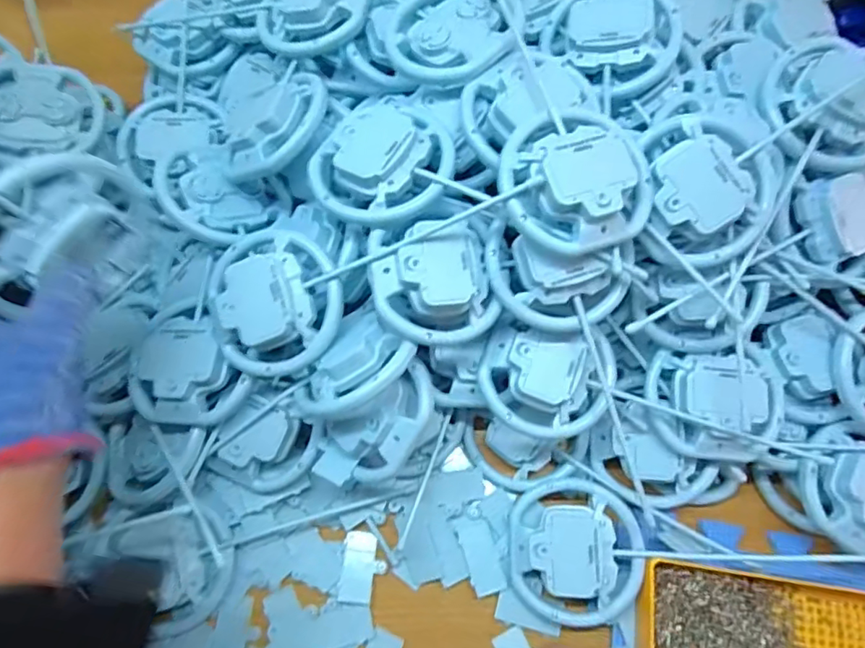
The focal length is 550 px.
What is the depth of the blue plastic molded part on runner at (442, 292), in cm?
38.1
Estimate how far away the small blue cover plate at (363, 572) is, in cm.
42.8
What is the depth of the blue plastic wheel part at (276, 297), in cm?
38.8
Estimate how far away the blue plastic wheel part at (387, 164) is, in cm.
38.4
